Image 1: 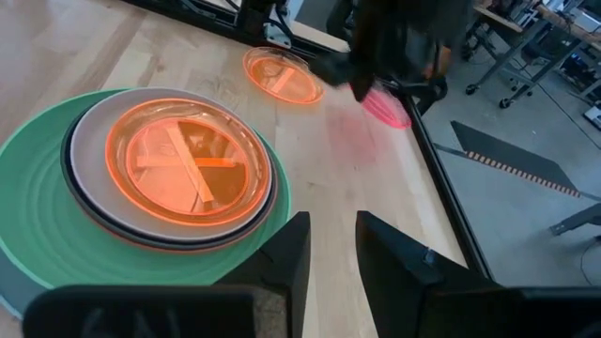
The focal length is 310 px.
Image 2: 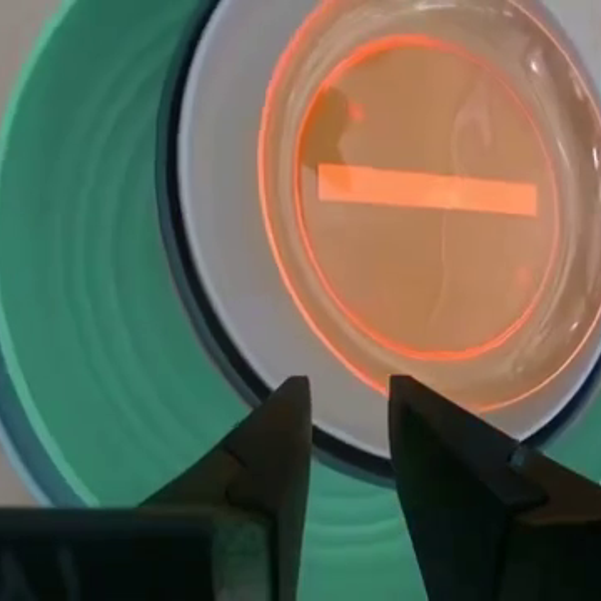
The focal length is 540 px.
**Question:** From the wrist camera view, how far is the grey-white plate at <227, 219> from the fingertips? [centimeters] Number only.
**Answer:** 6.8

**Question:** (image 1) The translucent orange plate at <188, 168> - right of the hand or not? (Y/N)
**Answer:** N

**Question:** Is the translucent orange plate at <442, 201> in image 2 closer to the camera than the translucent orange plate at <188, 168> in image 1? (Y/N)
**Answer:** Y

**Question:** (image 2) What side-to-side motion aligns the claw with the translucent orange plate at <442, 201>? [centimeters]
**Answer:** 4.4 to the right

